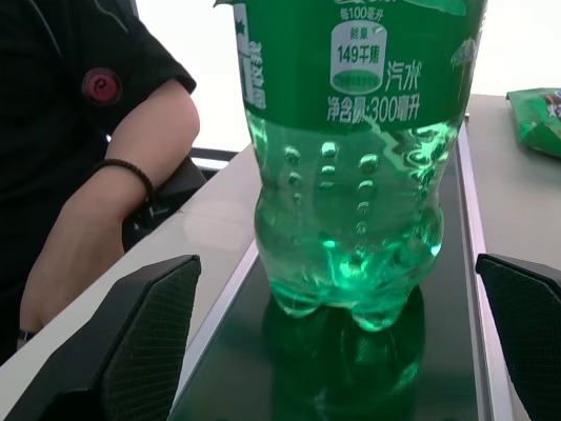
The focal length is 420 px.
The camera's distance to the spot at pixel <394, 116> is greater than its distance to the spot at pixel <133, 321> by 2 centimetres.
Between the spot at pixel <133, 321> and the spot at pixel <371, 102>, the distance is 6 centimetres.
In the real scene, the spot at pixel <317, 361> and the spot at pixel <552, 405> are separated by 7 centimetres, point to point.
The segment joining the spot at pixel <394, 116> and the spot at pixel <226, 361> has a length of 9 centimetres.
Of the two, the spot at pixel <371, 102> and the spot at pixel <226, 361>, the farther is the spot at pixel <226, 361>.
